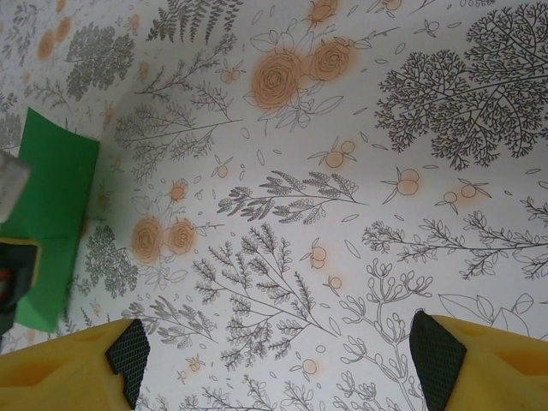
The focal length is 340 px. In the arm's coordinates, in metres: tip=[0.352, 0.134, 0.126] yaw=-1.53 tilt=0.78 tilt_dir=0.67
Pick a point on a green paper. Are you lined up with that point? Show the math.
Green paper: pixel (46, 216)
Where the gripper would land if it went straight down: (379, 295)
Error right in the image ≈ -0.295 m
Error up in the image ≈ 0.066 m
Image right, in the arm's axes = (cos(yaw), sin(yaw)) = (cos(-1.53), sin(-1.53)) = (0.041, -0.999)
Image up, in the arm's axes = (-sin(yaw), cos(yaw)) = (0.999, 0.041)
Move = error right × image right + error up × image up = -0.295 × (0.041, -0.999) + 0.066 × (0.999, 0.041) = (0.054, 0.297) m
Target = tip + move = (0.352, 0.134) + (0.054, 0.297) = (0.406, 0.431) m
Distance to move = √(0.054² + 0.297²) = 0.302 m
Lined up (within 0.02 m)? 0.302 ≥ 0.02, so no
